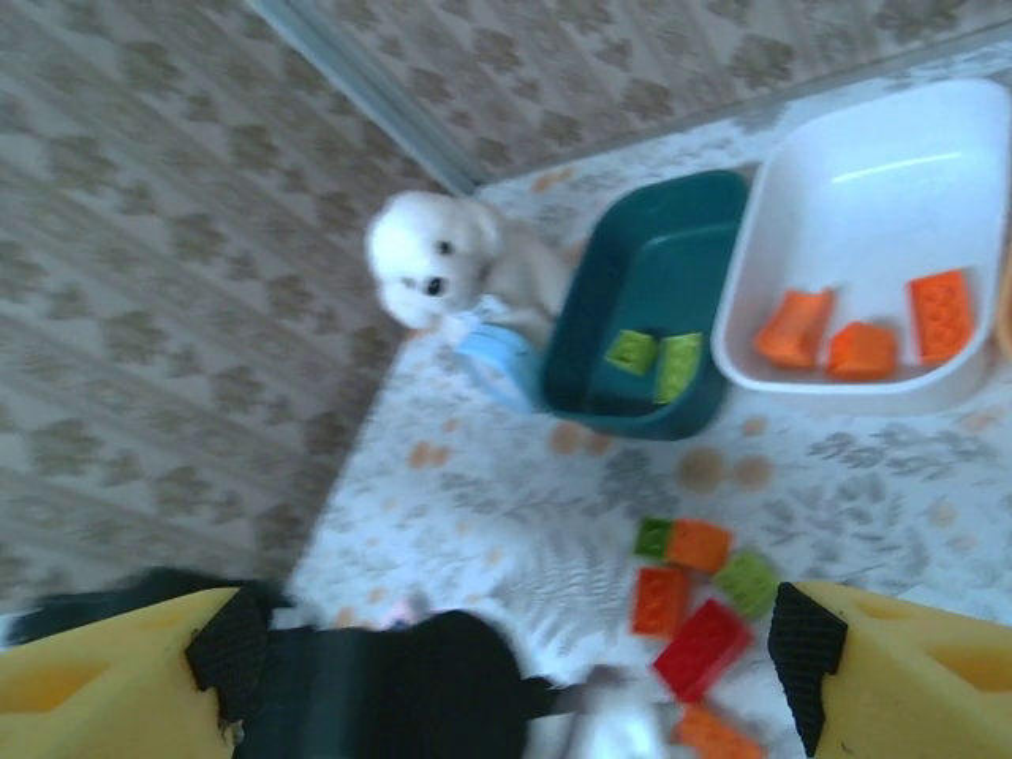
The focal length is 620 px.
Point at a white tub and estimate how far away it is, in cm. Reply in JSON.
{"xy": [879, 196], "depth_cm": 48.5}
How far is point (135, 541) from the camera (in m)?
0.723
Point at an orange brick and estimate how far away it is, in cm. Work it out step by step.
Position in the image: (698, 544)
Opposite edges: (671, 537), (727, 553)
Size in the image = sqrt((727 - 671)^2 + (553 - 537)^2) = 58 px
Physical size ≈ 4.0 cm
Distance from the camera = focal length * physical size / size in the image = 620 * 4.0 / 58 = 42.8 cm
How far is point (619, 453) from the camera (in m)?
0.540
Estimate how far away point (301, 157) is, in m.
0.836
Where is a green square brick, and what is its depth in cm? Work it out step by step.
Position in the image: (750, 581)
Opposite edges: (731, 602), (769, 564)
Size in the image = sqrt((769 - 731)^2 + (602 - 564)^2) = 54 px
Physical size ≈ 3.5 cm
Distance from the camera = focal length * physical size / size in the image = 620 * 3.5 / 54 = 40.2 cm
